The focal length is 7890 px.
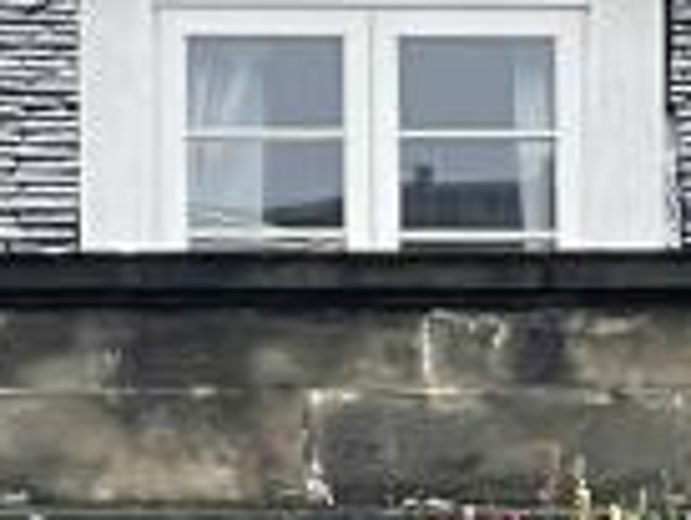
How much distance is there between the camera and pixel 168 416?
18.9m

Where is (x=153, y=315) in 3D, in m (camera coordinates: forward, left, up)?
(18.88, 0.46, -0.13)

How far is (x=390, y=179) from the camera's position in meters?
20.9

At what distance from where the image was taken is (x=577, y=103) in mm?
20951

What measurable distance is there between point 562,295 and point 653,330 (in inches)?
9.2

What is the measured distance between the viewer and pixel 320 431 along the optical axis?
1889cm

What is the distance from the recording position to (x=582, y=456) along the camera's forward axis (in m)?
18.8

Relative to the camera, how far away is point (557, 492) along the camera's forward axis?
18.8 metres

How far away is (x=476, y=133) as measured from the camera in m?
20.8

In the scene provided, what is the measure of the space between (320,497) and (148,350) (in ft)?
1.77

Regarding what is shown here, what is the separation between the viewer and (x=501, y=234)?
20.9 metres

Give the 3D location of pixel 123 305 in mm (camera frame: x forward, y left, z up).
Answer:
(18853, 528, -108)

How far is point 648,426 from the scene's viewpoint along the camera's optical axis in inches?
742

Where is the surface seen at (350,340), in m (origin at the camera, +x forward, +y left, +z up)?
(18.87, -0.01, -0.19)

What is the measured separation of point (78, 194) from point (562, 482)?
327cm

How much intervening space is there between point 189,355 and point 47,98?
3.78m

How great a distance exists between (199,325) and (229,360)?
11cm

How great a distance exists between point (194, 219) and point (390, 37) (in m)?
0.72
